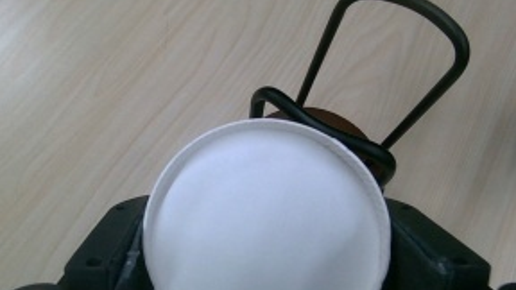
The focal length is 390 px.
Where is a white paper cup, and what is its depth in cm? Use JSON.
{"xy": [267, 230], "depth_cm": 8.3}
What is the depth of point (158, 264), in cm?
8.3
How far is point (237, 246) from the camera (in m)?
0.08
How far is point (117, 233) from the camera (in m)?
0.08
